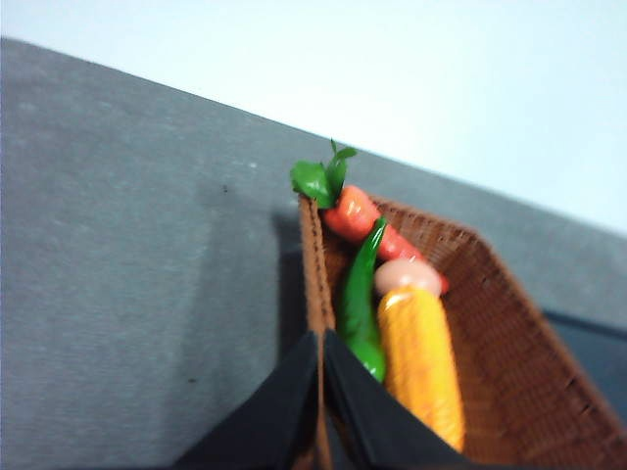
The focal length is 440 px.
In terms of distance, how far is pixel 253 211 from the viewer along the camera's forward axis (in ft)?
1.500

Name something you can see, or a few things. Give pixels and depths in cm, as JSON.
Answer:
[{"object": "green pepper", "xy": [361, 305], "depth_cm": 31.0}, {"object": "corn", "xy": [423, 367], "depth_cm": 26.3}]

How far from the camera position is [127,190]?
40.8 centimetres

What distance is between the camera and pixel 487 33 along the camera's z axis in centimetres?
68.9

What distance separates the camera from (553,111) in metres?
0.773

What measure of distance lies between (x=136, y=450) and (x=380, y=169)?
1.886 feet

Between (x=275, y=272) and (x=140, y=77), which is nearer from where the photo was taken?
(x=275, y=272)

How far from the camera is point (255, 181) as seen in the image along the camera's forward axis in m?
0.520

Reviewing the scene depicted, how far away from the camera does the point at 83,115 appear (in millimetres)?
505

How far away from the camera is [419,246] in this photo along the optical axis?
0.446 meters

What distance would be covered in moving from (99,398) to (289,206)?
11.78 inches

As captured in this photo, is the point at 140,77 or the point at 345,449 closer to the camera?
the point at 345,449

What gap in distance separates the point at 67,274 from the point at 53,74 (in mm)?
396

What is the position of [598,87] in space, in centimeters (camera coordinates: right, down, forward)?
(46.9, -25.1, 75.6)

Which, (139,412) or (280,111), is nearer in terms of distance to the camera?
(139,412)

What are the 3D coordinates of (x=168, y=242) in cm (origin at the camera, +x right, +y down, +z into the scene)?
(-12.5, 0.6, 36.5)

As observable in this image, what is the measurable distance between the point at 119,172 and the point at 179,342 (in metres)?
0.218

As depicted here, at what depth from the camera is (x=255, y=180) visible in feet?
1.713
